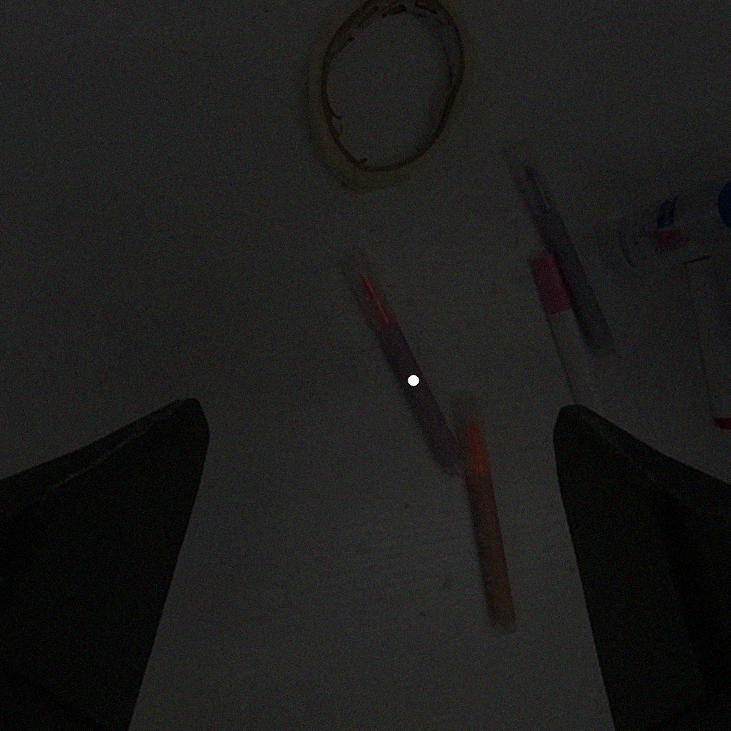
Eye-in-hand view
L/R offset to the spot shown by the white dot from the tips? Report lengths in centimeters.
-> 1.1 centimetres to the right.
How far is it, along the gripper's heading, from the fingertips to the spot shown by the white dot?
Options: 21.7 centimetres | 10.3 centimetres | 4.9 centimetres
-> 10.3 centimetres
